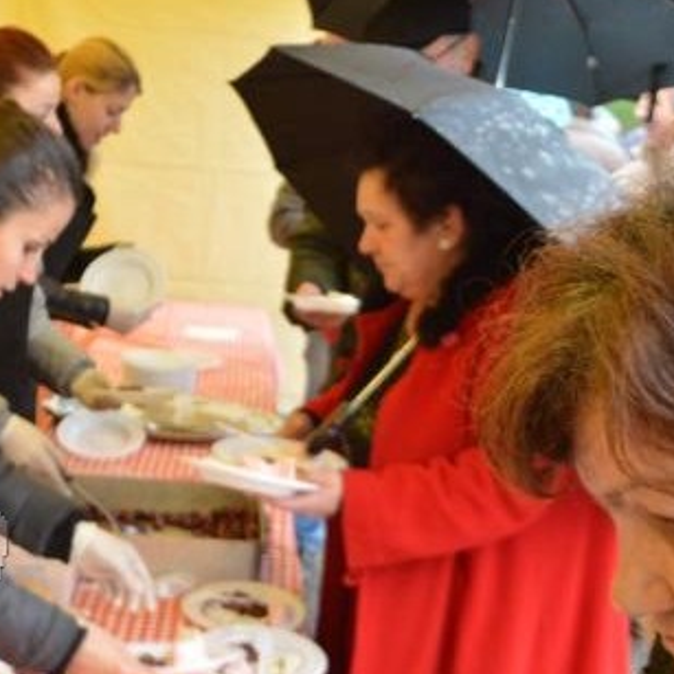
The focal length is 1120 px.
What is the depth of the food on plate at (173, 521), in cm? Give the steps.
Edge pixels: (91, 519), (259, 521)
Real size ≈ 26.2 cm
Size in the image = √((259 - 91)² + (521 - 519)²) = 168 px
Distance = focal length × real size / size in the image = 1120 × 26.2 / 168 = 174.7 cm
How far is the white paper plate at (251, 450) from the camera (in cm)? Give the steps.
Edge pixels: (209, 450), (303, 447)
Real size ≈ 16.7 cm
Size in the image = √((303 - 209)² + (450 - 447)²) = 94 px
Distance = focal length × real size / size in the image = 1120 × 16.7 / 94 = 199.0 cm
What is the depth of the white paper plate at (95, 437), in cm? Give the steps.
Edge pixels: (54, 432), (146, 437)
Real size ≈ 18.2 cm
Size in the image = √((146 - 54)² + (437 - 432)²) = 92 px
Distance = focal length × real size / size in the image = 1120 × 18.2 / 92 = 221.6 cm
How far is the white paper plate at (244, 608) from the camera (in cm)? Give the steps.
Edge pixels: (180, 603), (305, 606)
Real size ≈ 17.3 cm
Size in the image = √((305 - 180)² + (606 - 603)²) = 125 px
Distance = focal length × real size / size in the image = 1120 × 17.3 / 125 = 155.0 cm
